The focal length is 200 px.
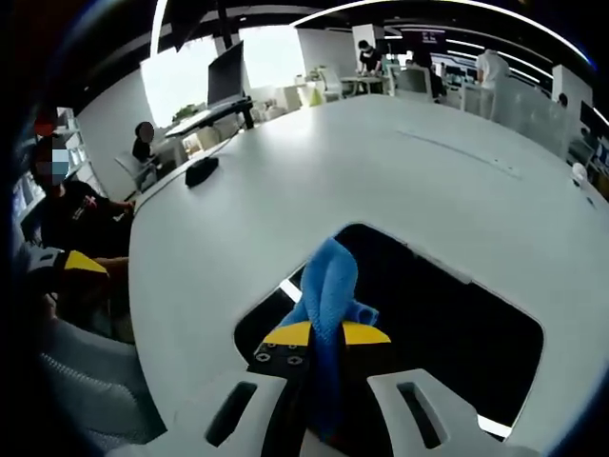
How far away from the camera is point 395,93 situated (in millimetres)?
1598

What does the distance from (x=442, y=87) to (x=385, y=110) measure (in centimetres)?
169.6

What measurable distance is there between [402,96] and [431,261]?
2.145 metres

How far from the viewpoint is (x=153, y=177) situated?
1600 millimetres

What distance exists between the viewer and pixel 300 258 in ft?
0.585

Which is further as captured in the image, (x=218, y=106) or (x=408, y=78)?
(x=408, y=78)

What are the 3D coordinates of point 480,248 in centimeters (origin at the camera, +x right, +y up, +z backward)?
(16.1, -1.4, -15.0)

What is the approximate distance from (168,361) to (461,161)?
48.2 centimetres

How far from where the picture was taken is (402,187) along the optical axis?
0.231 meters

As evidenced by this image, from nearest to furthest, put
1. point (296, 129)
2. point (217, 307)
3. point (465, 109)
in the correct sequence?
point (217, 307) < point (296, 129) < point (465, 109)

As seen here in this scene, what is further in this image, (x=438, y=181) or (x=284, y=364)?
(x=438, y=181)

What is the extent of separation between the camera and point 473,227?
0.169 meters

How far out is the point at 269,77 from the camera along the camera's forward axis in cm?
360.0

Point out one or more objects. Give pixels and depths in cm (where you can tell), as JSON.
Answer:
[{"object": "cloth", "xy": [326, 286], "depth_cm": 11.4}, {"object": "mirror", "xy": [447, 324]}]

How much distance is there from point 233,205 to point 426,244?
24.2 centimetres

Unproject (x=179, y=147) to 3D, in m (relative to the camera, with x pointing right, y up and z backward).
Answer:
(-1.360, 0.853, -1.509)

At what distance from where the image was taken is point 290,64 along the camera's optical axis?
3.585 metres

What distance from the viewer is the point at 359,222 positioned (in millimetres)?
194
